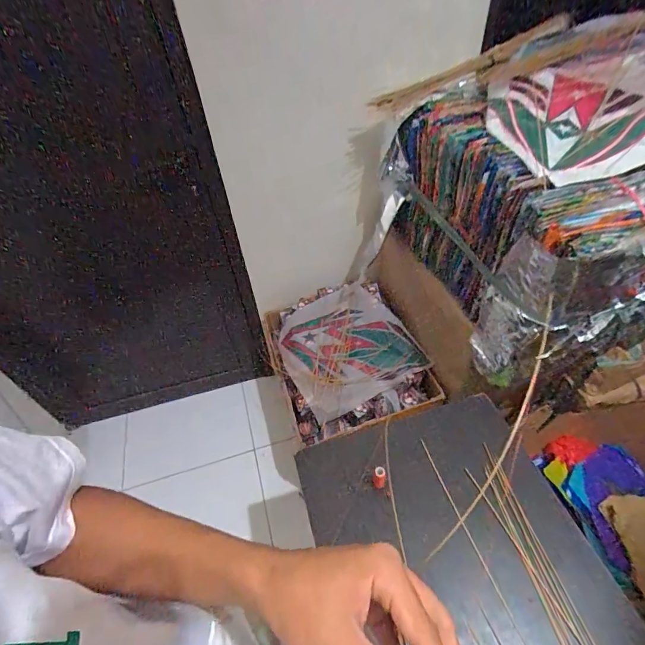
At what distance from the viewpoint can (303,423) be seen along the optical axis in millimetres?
1151

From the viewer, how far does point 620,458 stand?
115.9cm

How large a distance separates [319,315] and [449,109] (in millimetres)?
709

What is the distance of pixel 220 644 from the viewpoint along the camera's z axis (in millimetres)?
328

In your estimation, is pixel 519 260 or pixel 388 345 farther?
pixel 388 345

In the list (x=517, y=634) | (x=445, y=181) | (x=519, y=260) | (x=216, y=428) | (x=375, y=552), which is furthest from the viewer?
(x=216, y=428)

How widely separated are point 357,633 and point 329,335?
40.37 inches

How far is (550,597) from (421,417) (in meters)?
0.316

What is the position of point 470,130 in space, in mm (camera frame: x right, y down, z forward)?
(299, -389, 780)

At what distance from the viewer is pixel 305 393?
1.128 meters

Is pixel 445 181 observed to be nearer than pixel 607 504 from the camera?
Yes

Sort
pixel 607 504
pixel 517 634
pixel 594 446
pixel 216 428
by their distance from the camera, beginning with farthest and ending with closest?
pixel 216 428, pixel 594 446, pixel 607 504, pixel 517 634

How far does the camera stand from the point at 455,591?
0.550 m

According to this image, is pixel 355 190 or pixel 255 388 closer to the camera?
pixel 355 190

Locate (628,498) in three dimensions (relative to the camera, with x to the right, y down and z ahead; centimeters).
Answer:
(87.3, 50.1, 109.9)

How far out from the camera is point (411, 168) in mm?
987

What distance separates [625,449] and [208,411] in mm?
1492

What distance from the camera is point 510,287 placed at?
756 mm

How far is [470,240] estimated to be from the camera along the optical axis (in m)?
0.846

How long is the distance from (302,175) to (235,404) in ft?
3.277

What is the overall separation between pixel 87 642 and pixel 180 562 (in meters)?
0.097

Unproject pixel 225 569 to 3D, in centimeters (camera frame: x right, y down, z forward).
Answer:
(-7.0, 17.8, 27.8)

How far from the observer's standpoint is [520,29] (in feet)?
3.229
